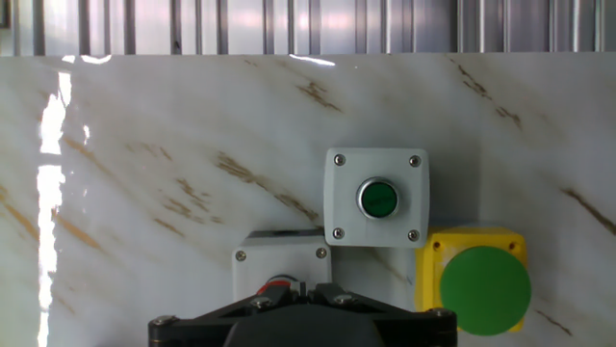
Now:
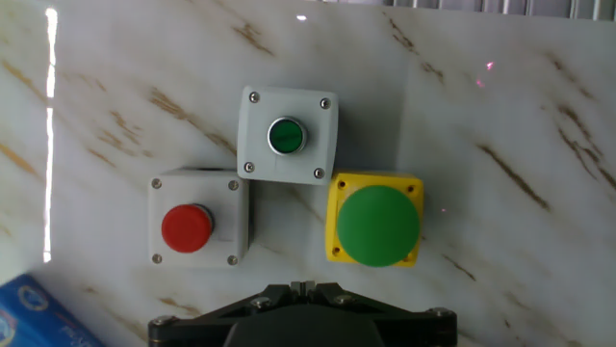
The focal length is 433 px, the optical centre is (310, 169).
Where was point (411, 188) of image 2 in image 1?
[512, 245]
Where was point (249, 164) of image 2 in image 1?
[338, 230]
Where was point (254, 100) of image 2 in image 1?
[339, 163]
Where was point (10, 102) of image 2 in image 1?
[71, 176]
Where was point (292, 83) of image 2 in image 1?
[362, 138]
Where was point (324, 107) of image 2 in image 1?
[414, 165]
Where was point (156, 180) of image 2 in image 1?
[240, 253]
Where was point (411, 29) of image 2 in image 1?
[482, 75]
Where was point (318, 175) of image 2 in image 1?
[412, 238]
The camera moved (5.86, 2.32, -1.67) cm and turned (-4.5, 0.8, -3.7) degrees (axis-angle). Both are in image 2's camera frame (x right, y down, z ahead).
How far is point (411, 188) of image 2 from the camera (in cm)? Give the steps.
In image 1: (512, 245)
Lens distortion: small
Without the rotation = (512, 245) rotated by (4.5, -0.8, 3.7) degrees = (498, 222)
Disparity in x = 498 - 411 = 87 px
Pixels from centre = 498 - 310 = 188 px
Depth = (focal length × move right - pixels from centre × move ahead) / disparity = (433 × 5.86 - 188 × (-1.67)) / 87 = (2537.38 - (-313.96)) / 87 = 2851.34 / 87 = 32.8 cm
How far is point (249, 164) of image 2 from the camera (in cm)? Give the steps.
In image 1: (338, 230)
Lens distortion: small
Without the rotation = (338, 230) rotated by (4.5, -0.8, 3.7) degrees = (329, 197)
Disparity in x = 329 - 249 = 80 px
Pixels from centre = 329 - 310 = 19 px
Depth = (focal length × move right - pixels from centre × move ahead) / disparity = (433 × 5.86 - 19 × (-1.67)) / 80 = (2537.38 - (-31.73)) / 80 = 2569.11 / 80 = 32.1 cm
